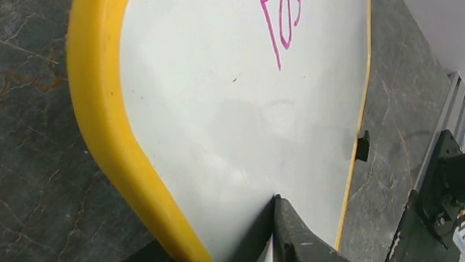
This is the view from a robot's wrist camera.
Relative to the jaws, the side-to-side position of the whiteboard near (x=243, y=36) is 0.3 centimetres right.
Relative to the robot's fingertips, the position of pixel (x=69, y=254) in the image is lower.
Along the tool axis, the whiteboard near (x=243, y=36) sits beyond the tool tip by 1.3 centimetres.
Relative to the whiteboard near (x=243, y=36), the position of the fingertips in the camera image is lower.
